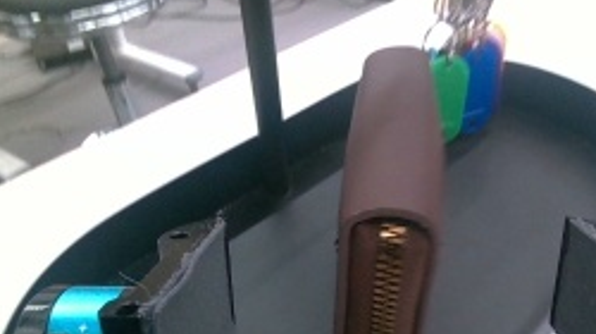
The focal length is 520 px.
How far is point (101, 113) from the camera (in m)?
1.565
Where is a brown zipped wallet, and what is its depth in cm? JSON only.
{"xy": [387, 208], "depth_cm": 11.9}
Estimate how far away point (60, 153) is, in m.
1.418
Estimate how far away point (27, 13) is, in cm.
79.4
